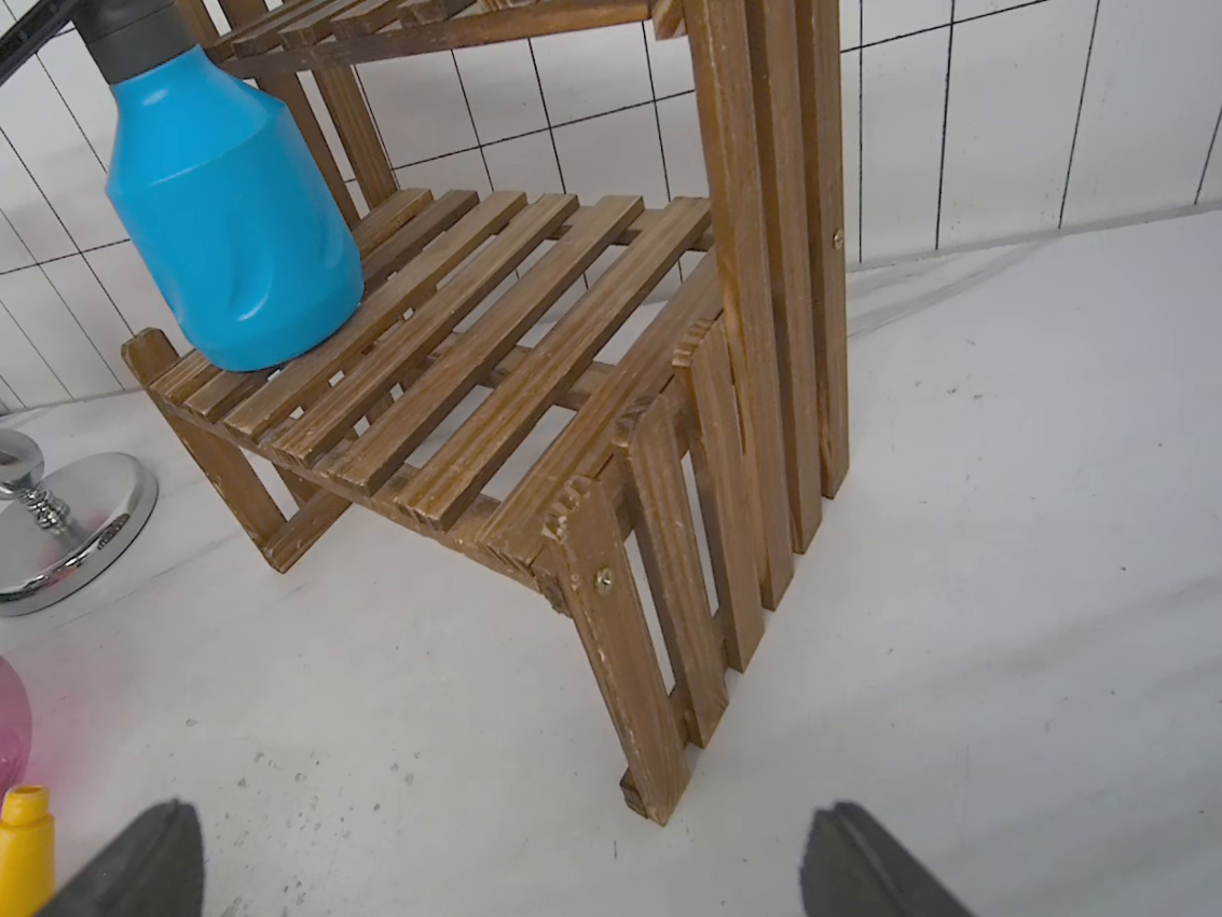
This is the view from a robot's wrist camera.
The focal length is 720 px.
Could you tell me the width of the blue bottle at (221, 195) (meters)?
0.085 metres.

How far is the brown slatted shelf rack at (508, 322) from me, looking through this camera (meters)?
0.329 metres.

